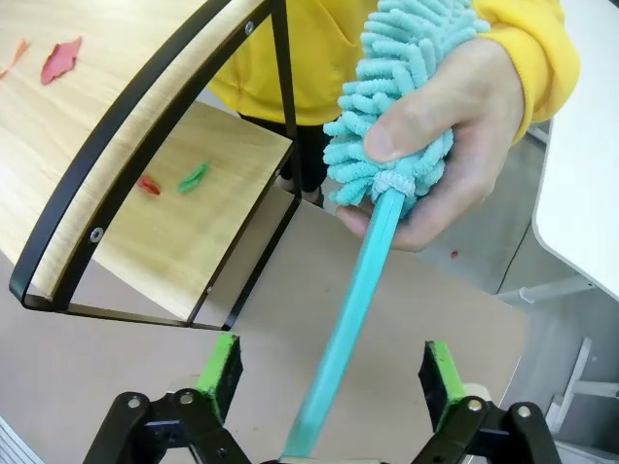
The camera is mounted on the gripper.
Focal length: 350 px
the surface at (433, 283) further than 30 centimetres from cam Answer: yes
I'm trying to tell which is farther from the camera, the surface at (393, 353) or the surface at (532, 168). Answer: The surface at (532, 168) sits farther back.
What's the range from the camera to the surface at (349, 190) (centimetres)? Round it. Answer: It's about 17 centimetres away.
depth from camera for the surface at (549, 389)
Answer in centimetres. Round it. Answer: Estimated at 104 centimetres.
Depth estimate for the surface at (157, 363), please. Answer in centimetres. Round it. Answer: Roughly 50 centimetres.
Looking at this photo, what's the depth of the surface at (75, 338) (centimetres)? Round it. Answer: The camera is 52 centimetres from the surface at (75, 338).
